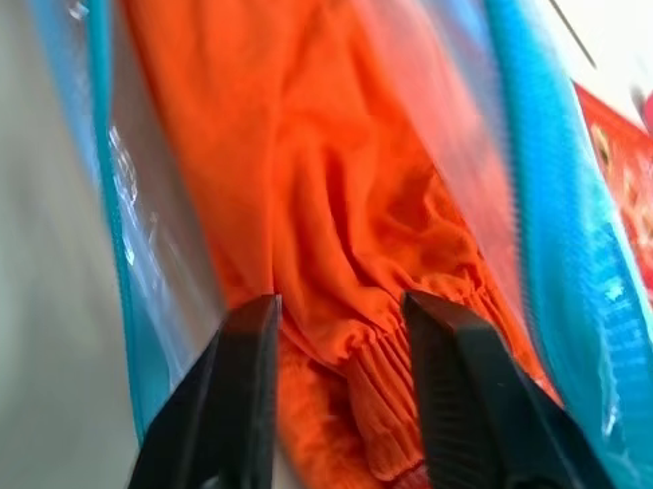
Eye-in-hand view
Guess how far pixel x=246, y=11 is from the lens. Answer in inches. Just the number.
5.6
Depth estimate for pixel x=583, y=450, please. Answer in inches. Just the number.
2.5
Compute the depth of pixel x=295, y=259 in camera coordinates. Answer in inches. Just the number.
5.2
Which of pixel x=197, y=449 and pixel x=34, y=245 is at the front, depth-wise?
pixel x=197, y=449
